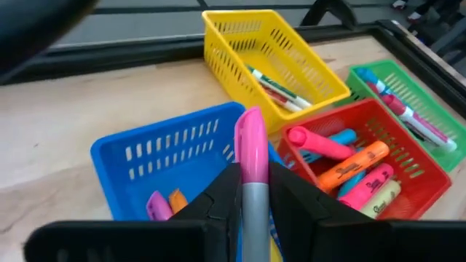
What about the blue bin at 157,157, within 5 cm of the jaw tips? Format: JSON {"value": false}
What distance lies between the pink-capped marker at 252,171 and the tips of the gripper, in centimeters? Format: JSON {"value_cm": 1.2}
